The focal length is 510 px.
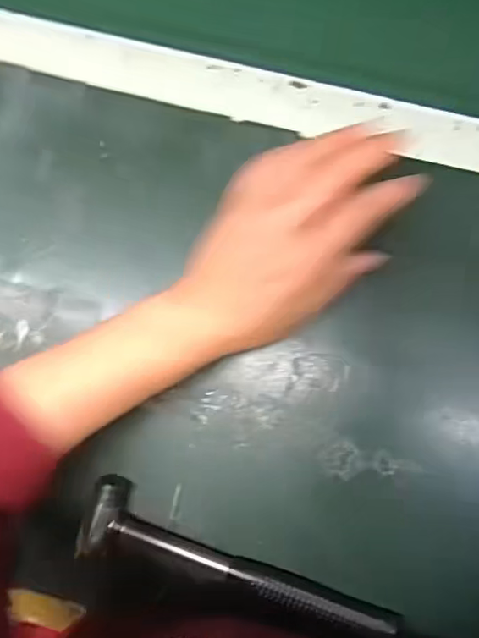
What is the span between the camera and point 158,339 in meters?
0.334

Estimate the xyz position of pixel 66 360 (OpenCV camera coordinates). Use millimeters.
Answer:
(-106, 28, 326)

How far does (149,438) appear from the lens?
381 millimetres

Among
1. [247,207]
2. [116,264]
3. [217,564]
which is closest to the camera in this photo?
[247,207]

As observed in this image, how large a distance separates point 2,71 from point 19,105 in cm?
2.6

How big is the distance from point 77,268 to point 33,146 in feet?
0.298

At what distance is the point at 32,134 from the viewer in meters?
0.407

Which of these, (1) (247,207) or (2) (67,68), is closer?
(1) (247,207)

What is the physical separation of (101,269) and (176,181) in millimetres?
85

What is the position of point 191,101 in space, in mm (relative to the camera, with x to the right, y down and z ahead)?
(-32, -150, 395)

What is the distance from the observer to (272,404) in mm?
370

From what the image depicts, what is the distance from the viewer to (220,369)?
374 millimetres

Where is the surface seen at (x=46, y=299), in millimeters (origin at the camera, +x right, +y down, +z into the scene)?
(-143, -11, 400)

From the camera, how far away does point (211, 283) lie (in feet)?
1.063

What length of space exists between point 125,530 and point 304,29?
0.688m

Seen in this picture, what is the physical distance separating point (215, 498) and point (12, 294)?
0.703 ft

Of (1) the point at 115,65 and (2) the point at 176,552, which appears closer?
(2) the point at 176,552

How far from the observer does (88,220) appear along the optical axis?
403 millimetres

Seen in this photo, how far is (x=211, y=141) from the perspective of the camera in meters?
0.392

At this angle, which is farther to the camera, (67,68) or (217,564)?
(67,68)

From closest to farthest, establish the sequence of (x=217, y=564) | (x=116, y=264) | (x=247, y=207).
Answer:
1. (x=247, y=207)
2. (x=217, y=564)
3. (x=116, y=264)

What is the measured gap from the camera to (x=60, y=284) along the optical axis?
401 mm

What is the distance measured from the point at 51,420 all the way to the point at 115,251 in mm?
143
